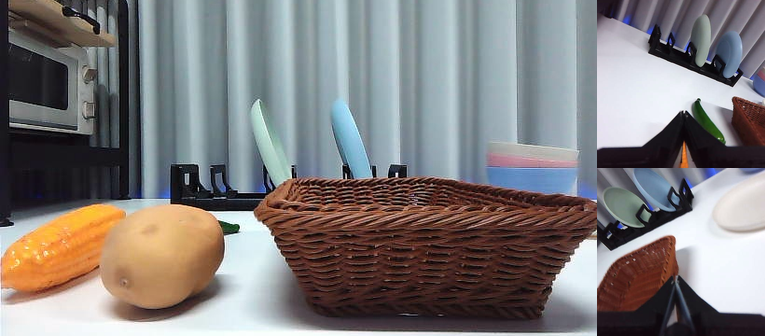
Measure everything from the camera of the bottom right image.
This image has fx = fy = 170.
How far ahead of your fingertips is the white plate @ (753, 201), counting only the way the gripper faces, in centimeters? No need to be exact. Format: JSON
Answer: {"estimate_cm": 30}
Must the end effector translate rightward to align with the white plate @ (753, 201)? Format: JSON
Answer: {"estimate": true}
